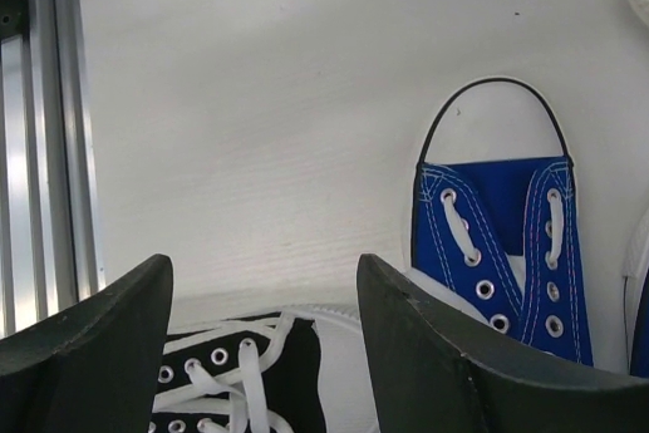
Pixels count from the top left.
<question>Is the gap between the fingertips and the blue sneaker at pixel (x=495, y=246) smaller than 0.28 m? Reply YES or NO.</question>
<answer>YES</answer>
